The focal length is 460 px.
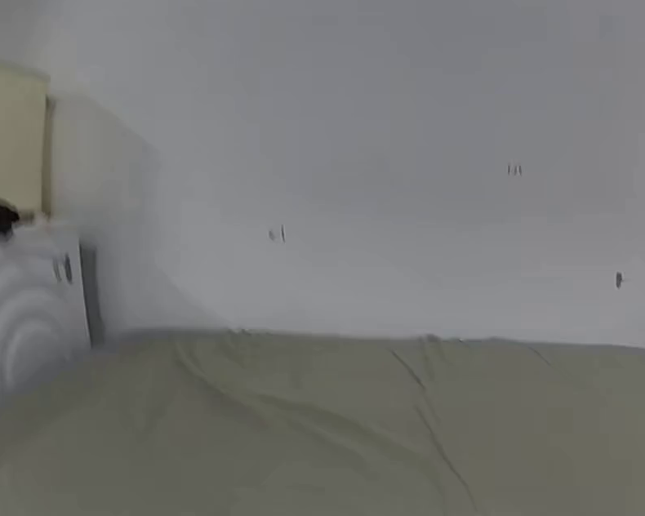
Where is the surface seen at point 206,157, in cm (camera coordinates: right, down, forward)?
(-35.3, -30.9, 138.9)

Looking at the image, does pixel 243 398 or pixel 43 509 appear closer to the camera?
pixel 43 509

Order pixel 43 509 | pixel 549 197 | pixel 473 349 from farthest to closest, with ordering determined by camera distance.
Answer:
pixel 549 197 → pixel 473 349 → pixel 43 509

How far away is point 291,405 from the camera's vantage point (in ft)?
2.472

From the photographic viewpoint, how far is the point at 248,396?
795mm

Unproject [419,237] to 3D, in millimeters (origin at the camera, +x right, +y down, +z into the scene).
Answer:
(264, -59, 1280)

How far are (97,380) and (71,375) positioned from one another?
103 millimetres

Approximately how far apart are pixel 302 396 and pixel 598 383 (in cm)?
60.7

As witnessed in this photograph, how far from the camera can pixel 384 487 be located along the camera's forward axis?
494mm

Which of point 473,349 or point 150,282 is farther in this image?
point 150,282

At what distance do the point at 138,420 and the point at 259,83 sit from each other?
99.0cm

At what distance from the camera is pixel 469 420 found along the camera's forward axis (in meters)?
0.664

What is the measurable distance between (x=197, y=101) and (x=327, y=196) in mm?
509

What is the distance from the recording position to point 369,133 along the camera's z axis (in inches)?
50.68

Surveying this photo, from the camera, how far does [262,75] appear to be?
1.336 meters

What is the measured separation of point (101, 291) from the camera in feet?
4.940

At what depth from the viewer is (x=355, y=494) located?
48.4 cm

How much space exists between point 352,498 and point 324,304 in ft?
2.901

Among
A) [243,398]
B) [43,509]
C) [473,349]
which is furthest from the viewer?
[473,349]

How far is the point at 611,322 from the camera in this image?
1180 mm

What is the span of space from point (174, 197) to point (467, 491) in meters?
1.228

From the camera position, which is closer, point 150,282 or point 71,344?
point 71,344

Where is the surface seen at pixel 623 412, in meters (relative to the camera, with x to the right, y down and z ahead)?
(0.524, 0.254, 0.659)
